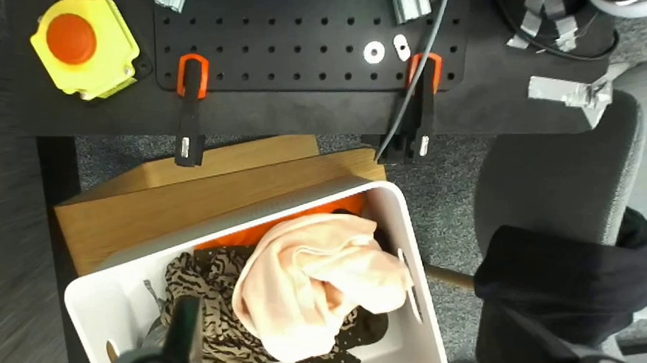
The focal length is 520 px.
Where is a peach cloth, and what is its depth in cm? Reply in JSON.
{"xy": [319, 270], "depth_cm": 59.7}
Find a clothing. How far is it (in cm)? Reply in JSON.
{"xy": [577, 284], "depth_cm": 64.8}
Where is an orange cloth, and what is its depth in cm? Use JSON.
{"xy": [353, 207], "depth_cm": 65.7}
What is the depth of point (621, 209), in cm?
64.5
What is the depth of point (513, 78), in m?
0.52
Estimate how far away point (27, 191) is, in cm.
98.9
